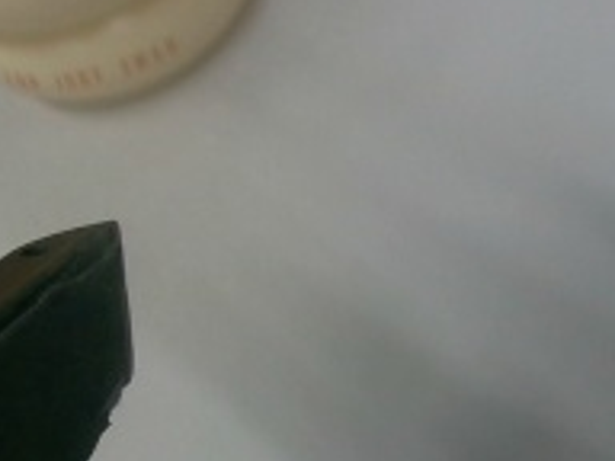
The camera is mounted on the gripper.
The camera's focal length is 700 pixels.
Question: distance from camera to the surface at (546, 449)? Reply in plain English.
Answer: Somewhere near 15.8 cm.

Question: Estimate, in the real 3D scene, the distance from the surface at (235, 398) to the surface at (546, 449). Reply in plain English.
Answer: About 7.8 cm, straight-line.

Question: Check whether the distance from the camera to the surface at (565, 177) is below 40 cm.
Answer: yep

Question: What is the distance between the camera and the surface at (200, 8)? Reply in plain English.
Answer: The camera is 21.0 cm from the surface at (200, 8).

